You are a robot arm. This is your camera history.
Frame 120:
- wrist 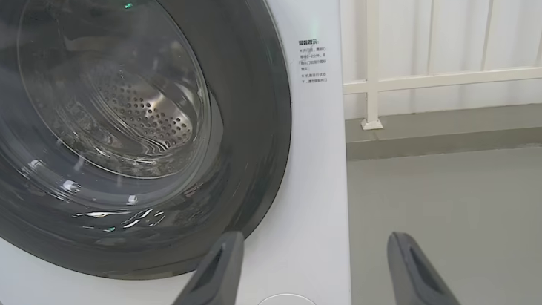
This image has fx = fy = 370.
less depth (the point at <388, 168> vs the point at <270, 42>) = point at <270, 42>
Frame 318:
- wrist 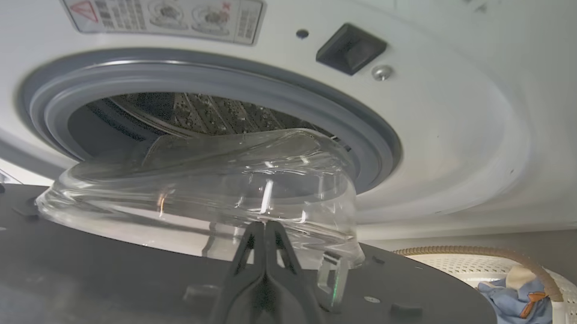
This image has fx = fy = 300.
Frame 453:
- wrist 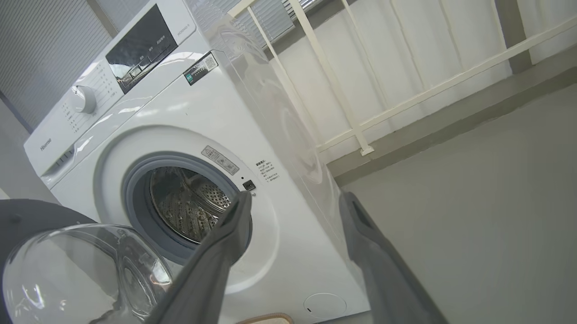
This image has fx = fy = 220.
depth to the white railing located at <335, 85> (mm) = 1158
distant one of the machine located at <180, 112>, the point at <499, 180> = point at <499, 180>
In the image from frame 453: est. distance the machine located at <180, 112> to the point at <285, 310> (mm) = 559
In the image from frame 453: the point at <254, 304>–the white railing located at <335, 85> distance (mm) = 1019
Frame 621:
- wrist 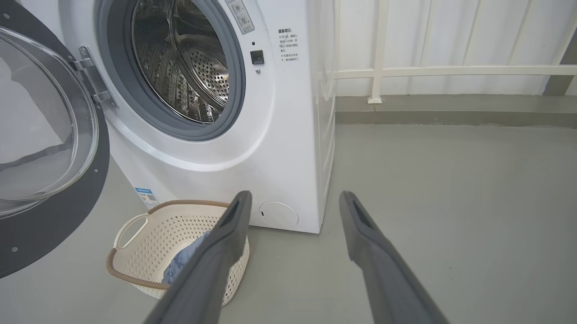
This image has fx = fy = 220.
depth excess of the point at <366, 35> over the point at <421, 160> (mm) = 218
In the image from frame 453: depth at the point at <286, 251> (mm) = 511
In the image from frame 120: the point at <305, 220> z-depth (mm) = 500
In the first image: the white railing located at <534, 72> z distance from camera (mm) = 1170
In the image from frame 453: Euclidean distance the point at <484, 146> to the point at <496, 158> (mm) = 114
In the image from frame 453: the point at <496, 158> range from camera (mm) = 780
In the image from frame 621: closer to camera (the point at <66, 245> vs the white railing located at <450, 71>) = point at <66, 245>
